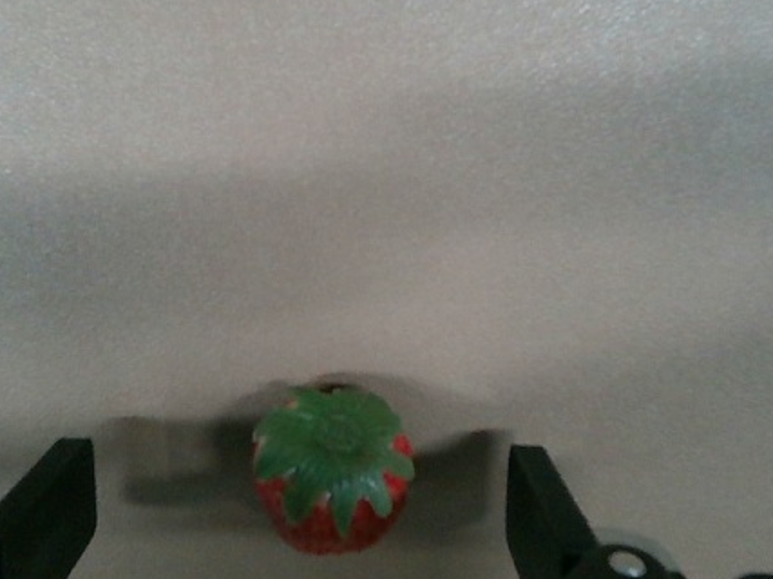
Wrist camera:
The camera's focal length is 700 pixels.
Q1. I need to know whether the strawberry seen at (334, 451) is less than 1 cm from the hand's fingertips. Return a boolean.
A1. False

